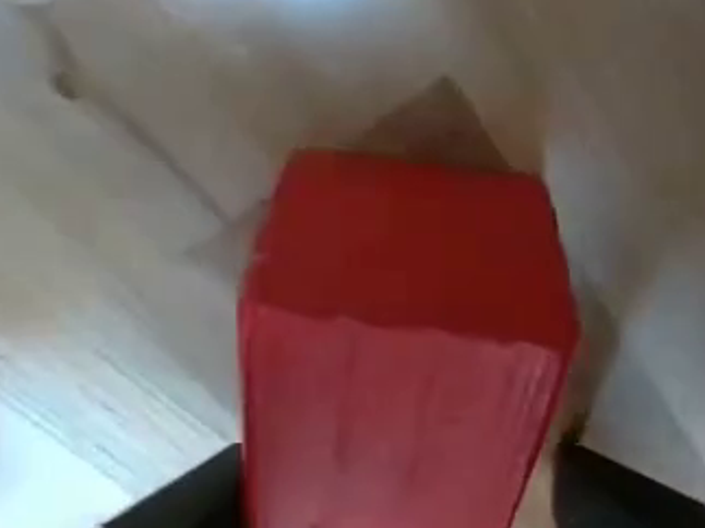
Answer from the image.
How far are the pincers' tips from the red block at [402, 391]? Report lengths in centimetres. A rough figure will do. 4 centimetres.
